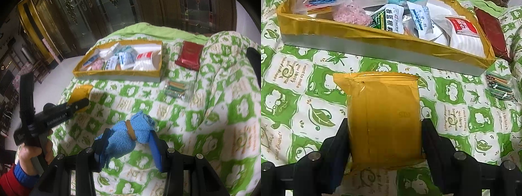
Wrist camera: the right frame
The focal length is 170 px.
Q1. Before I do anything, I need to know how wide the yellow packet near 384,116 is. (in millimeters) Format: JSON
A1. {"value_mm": 47}

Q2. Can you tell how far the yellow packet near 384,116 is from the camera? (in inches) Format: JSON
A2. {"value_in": 4.1}

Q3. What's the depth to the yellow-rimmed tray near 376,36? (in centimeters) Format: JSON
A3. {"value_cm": 16.9}

